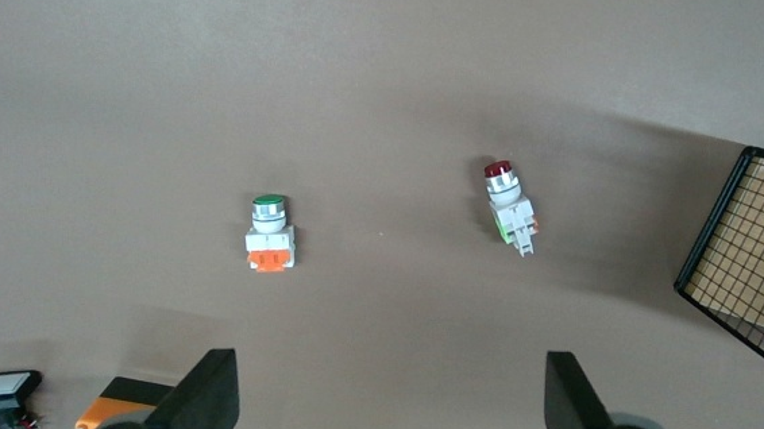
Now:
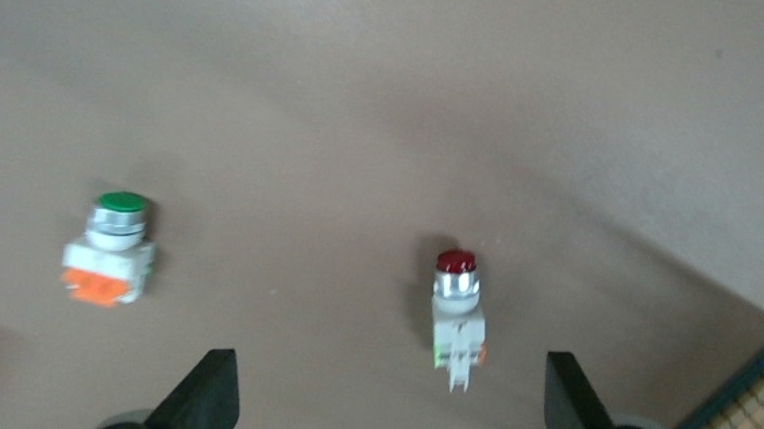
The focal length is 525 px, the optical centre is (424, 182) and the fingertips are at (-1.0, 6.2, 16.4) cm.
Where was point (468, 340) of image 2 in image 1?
[522, 217]
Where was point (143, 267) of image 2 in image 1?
[292, 243]
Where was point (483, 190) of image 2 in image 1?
[499, 117]
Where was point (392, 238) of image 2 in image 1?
[448, 170]
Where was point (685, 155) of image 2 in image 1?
[626, 49]
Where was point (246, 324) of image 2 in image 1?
[371, 261]
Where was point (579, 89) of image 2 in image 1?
[540, 29]
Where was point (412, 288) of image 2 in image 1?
[474, 200]
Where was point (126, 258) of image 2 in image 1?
[282, 234]
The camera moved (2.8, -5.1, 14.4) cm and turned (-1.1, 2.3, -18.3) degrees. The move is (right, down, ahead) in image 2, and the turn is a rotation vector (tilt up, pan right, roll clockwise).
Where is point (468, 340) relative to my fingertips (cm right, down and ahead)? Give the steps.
Same point in image 1: (522, 217)
Lens distortion: small
Corrected for the turn = (522, 217) rotated by (1.1, -2.3, 18.3) degrees = (486, 232)
Parallax in y = 232 − 340 = -108 px
Pixels from centre = 232 − 182 = 50 px
Depth = (focal length × move down − pixels from centre × move ahead) ÷ parallax = (525 × (-5.1) − 50 × 14.4) ÷ (-108) = (-2677.5 − 720) ÷ (-108) = -3397.5 ÷ (-108) = 31.5 cm
Right of the camera = (x − centre x) × depth ÷ focal length = (468 − 424) × 31.5 ÷ 525 = 2.6 cm
Down from the camera = (y − centre y) × depth ÷ focal length = (340 − 182) × 31.5 ÷ 525 = 9.5 cm
From the fingertips = (right, down, depth) − fingertips = (2.6, 9.5, 31.5) − (-1.0, 6.2, 16.4) = (3.6, 3.3, 15.1) cm
Between the fingers? no
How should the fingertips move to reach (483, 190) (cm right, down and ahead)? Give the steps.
Same point in image 1: (499, 117)
Lens distortion: small
Corrected for the turn = (499, 117) rotated by (1.1, -2.3, 18.3) degrees = (496, 131)
Parallax in y = 131 − 190 = -59 px
Pixels from centre = 131 − 182 = -51 px
Depth = (focal length × move down − pixels from centre × move ahead) ÷ parallax = (525 × (-5.1) − (-51) × 14.4) ÷ (-59) = (-2677.5 − (-734.4)) ÷ (-59) = -1943.1 ÷ (-59) = 32.9 cm
Right of the camera = (x − centre x) × depth ÷ focal length = (483 − 424) × 32.9 ÷ 525 = 3.7 cm
Down from the camera = (y − centre y) × depth ÷ focal length = (190 − 182) × 32.9 ÷ 525 = 0.5 cm
From the fingertips = (right, down, depth) − fingertips = (3.7, 0.5, 32.9) − (-1.0, 6.2, 16.4) = (4.7, -5.7, 16.5) cm
Between the fingers? no
